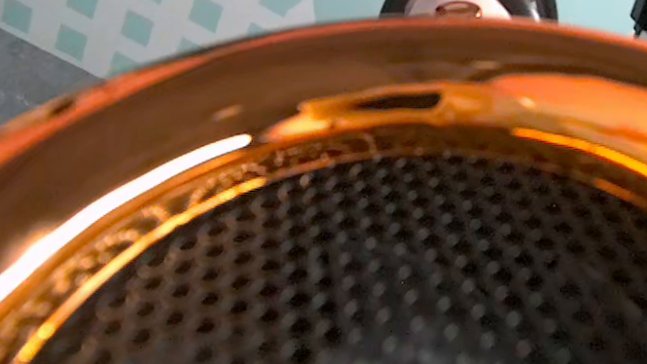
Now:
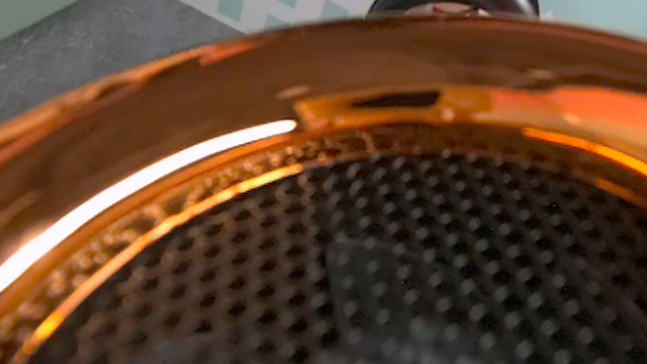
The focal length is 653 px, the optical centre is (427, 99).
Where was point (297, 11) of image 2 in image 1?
[150, 48]
